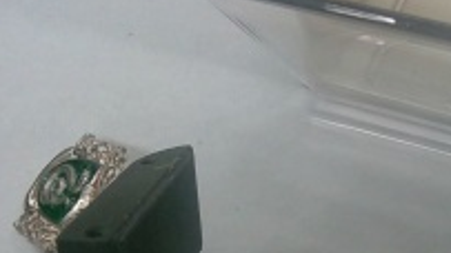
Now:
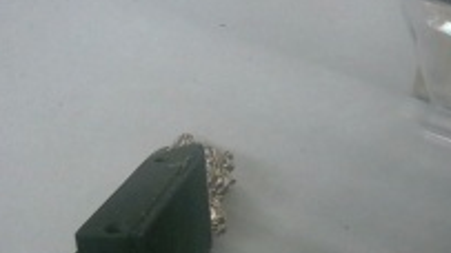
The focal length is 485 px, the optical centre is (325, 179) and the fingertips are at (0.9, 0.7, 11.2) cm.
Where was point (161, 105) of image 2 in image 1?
[70, 111]
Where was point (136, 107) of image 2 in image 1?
[47, 114]
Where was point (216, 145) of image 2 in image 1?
[119, 143]
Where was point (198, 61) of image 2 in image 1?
[106, 68]
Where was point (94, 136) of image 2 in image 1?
[6, 144]
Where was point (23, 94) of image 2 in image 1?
out of view
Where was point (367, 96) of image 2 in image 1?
[260, 89]
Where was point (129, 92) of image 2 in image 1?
[41, 101]
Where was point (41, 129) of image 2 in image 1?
out of view
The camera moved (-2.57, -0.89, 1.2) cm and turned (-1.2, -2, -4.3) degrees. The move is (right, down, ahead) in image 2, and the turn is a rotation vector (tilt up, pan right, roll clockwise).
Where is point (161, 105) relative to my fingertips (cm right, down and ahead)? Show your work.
In image 1: (70, 111)
Lens distortion: small
With the camera's turn undone = (70, 111) rotated by (1.2, 2, 4.3) degrees = (96, 84)
Shift in x = 96 - 161 = -65 px
Pixels from centre = 96 - 325 = -229 px
Depth = (focal length × move right - pixels from centre × move ahead) / shift = (485 × (-2.57) - (-229) × 1.2) / (-65) = (-1246.45 - (-274.8)) / (-65) = -971.65 / (-65) = 14.9 cm
Right of the camera = (x - centre x) × depth / focal length = (161 - 325) × 14.9 / 485 = -5.0 cm
Down from the camera = (y - centre y) × depth / focal length = (105 - 179) × 14.9 / 485 = -2.3 cm
From the fingertips = (right, down, depth) - fingertips = (-5.0, -2.3, 14.9) - (0.9, 0.7, 11.2) = (-5.9, -3.0, 3.7) cm
Between the fingers? no
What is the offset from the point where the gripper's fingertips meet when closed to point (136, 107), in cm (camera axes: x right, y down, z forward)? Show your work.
In image 1: (47, 114)
Lens distortion: small
With the camera's turn undone = (47, 114) rotated by (1.2, 2, 4.3) degrees = (74, 85)
Shift in x = 74 - 136 = -62 px
Pixels from centre = 74 - 325 = -251 px
Depth = (focal length × move right - pixels from centre × move ahead) / shift = (485 × (-2.57) - (-251) × 1.2) / (-62) = (-1246.45 - (-301.2)) / (-62) = -945.25 / (-62) = 15.2 cm
Right of the camera = (x - centre x) × depth / focal length = (136 - 325) × 15.2 / 485 = -5.9 cm
Down from the camera = (y - centre y) × depth / focal length = (107 - 179) × 15.2 / 485 = -2.3 cm
From the fingertips = (right, down, depth) - fingertips = (-5.9, -2.3, 15.2) - (0.9, 0.7, 11.2) = (-6.8, -3.0, 4.0) cm
Between the fingers? no
